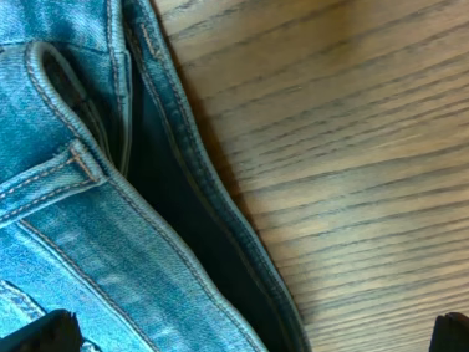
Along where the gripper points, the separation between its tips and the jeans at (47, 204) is 1 inch.
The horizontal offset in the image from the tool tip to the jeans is 2 inches to the left.
